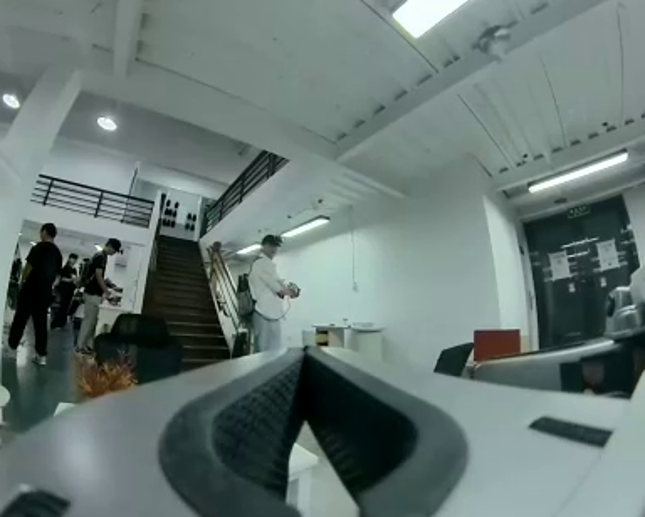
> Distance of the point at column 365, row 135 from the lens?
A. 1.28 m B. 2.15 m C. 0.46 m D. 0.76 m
B. 2.15 m
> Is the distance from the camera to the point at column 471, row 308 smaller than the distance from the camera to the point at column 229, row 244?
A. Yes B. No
A. Yes
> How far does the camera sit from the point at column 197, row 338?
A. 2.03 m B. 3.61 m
B. 3.61 m
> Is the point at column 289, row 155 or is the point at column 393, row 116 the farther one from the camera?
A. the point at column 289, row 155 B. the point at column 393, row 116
A. the point at column 289, row 155
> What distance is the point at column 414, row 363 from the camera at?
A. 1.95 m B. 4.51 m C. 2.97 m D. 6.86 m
C. 2.97 m
